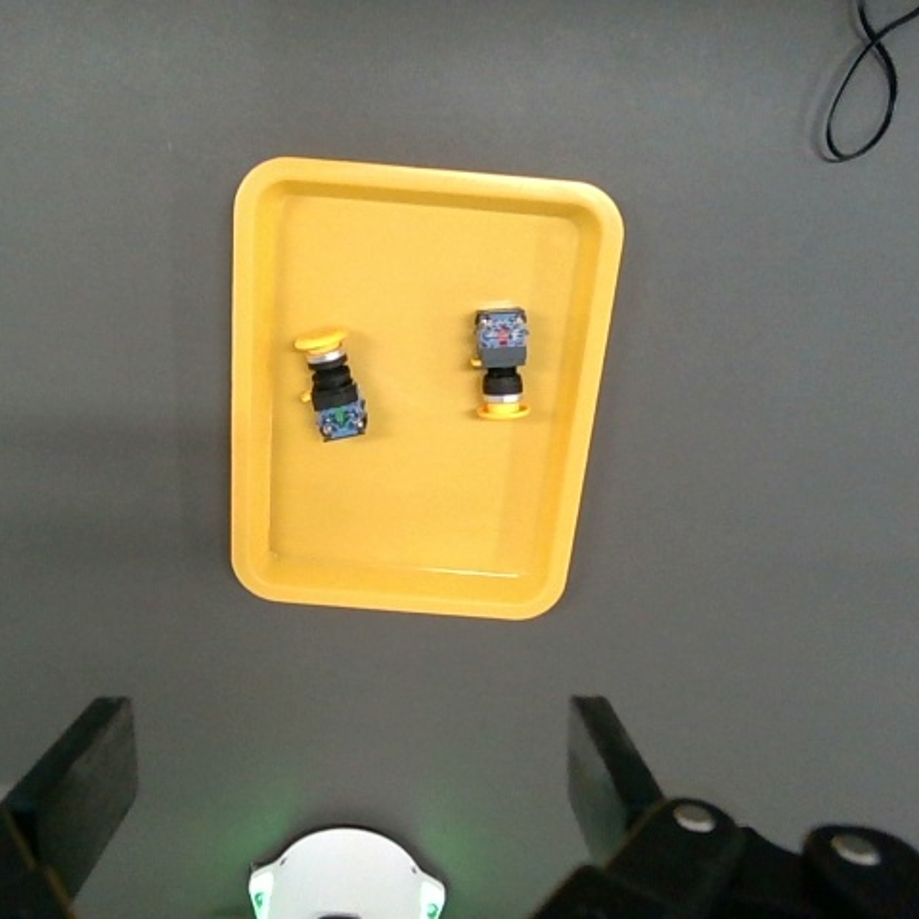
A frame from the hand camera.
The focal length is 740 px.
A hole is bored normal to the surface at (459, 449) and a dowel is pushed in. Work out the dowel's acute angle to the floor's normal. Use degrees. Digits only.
0
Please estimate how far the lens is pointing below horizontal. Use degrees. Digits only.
71
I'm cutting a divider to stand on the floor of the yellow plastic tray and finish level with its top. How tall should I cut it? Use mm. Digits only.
29
